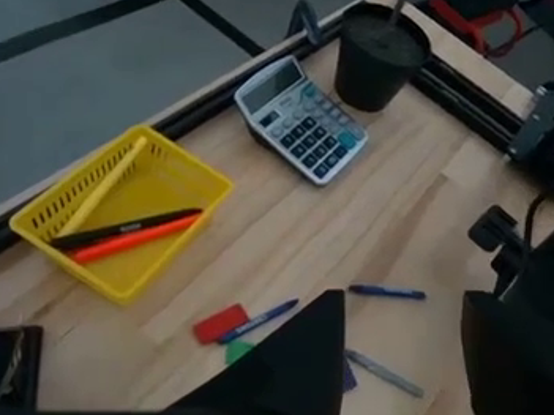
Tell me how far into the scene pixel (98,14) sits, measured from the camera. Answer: Roughly 1939 millimetres
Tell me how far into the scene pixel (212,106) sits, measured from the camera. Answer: Roughly 617 millimetres
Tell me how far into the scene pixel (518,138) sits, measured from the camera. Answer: Roughly 701 millimetres
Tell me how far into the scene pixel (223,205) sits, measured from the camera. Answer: Roughly 558 millimetres
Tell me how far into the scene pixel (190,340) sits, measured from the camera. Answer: Roughly 467 millimetres
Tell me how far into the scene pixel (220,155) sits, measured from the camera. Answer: Roughly 595 millimetres
